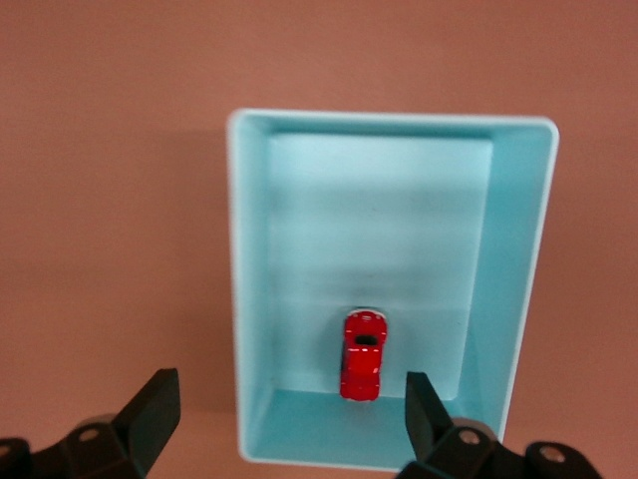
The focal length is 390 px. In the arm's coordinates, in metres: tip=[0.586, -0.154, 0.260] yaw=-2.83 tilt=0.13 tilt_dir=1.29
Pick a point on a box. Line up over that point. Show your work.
Box: pixel (237, 249)
Where the gripper would land: (326, 243)
Error right in the image: about -0.068 m
Error up in the image: about 0.017 m
Image right, in the arm's axes = (cos(yaw), sin(yaw)) = (cos(-2.83), sin(-2.83)) = (-0.952, -0.307)
Image up, in the arm's axes = (-sin(yaw), cos(yaw)) = (0.307, -0.952)
Move = error right * image right + error up * image up = -0.068 * (-0.952, -0.307) + 0.017 * (0.307, -0.952) = (0.070, 0.005) m
Goal = tip + move = (0.586, -0.154) + (0.070, 0.005) = (0.656, -0.149) m
Distance to move = sqrt(0.070^2 + 0.005^2) = 0.070 m
Lined up before moving (within 0.02 m)? 0.070 >= 0.02, so no
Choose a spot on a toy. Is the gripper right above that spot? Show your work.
Toy: pixel (363, 354)
Where the gripper would land: (326, 243)
Error right in the image: about 0.040 m
Error up in the image: about -0.112 m
Image right, in the arm's axes = (cos(yaw), sin(yaw)) = (cos(-2.83), sin(-2.83)) = (-0.952, -0.307)
Image up, in the arm's axes = (-sin(yaw), cos(yaw)) = (0.307, -0.952)
Move = error right * image right + error up * image up = 0.040 * (-0.952, -0.307) + (-0.112) * (0.307, -0.952) = (-0.072, 0.094) m
Goal = tip + move = (0.586, -0.154) + (-0.072, 0.094) = (0.514, -0.060) m
Distance to move = sqrt((-0.072)^2 + 0.094^2) = 0.118 m
Lined up (within 0.02 m)? 0.118 >= 0.02, so no
